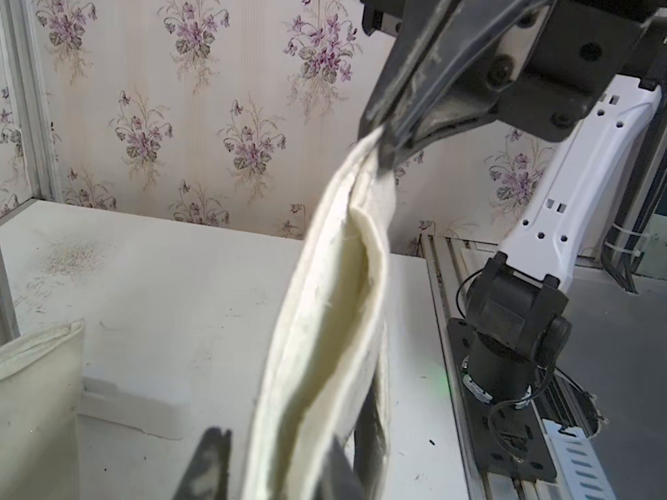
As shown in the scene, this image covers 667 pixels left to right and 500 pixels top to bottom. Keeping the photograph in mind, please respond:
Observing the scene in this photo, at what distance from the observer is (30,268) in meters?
0.612

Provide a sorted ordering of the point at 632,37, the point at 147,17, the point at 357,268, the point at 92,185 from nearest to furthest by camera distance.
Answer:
the point at 357,268 → the point at 632,37 → the point at 147,17 → the point at 92,185

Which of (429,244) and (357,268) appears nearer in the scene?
(357,268)

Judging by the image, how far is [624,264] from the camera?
77.2 centimetres

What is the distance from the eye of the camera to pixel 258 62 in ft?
2.343

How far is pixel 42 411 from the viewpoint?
0.813 feet

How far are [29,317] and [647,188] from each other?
86.9 centimetres

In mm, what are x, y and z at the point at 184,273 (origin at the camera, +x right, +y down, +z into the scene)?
(-224, 32, 655)

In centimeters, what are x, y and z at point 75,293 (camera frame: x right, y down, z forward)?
(-35.3, 5.6, 58.5)

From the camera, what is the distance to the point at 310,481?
0.083m

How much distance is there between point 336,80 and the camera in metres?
0.725

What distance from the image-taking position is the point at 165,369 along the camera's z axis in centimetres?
51.1

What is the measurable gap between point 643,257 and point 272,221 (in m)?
0.606

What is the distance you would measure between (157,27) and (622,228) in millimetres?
793

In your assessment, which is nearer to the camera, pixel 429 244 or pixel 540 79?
pixel 540 79

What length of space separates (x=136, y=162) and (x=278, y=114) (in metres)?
0.292

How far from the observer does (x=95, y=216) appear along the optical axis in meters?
0.751
